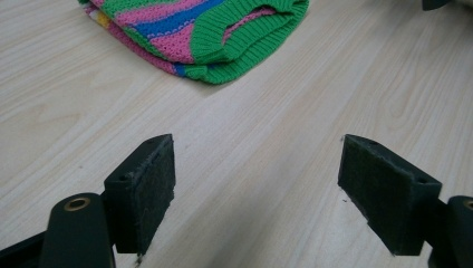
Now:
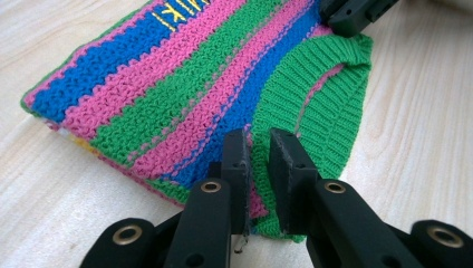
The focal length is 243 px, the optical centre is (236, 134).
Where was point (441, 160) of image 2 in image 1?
[450, 141]
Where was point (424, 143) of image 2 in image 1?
[437, 128]
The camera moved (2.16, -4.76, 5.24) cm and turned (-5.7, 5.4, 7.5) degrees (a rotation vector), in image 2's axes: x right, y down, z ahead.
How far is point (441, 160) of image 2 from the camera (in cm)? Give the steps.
In image 1: (450, 141)
Lens distortion: small
Without the rotation = (450, 141) rotated by (5.7, -5.4, -7.5) degrees = (411, 92)
Parallax in y = 92 − 160 = -68 px
Pixels from centre = 92 − 134 = -42 px
Depth = (focal length × move down − pixels from centre × move ahead) ÷ parallax = (243 × (-4.76) − (-42) × 5.24) ÷ (-68) = (-1156.68 − (-220.08)) ÷ (-68) = -936.6 ÷ (-68) = 13.8 cm
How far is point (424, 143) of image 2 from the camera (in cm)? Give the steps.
In image 1: (437, 128)
Lens distortion: small
Without the rotation = (437, 128) rotated by (5.7, -5.4, -7.5) degrees = (399, 82)
Parallax in y = 82 − 143 = -61 px
Pixels from centre = 82 − 134 = -52 px
Depth = (focal length × move down − pixels from centre × move ahead) ÷ parallax = (243 × (-4.76) − (-52) × 5.24) ÷ (-61) = (-1156.68 − (-272.48)) ÷ (-61) = -884.2 ÷ (-61) = 14.5 cm
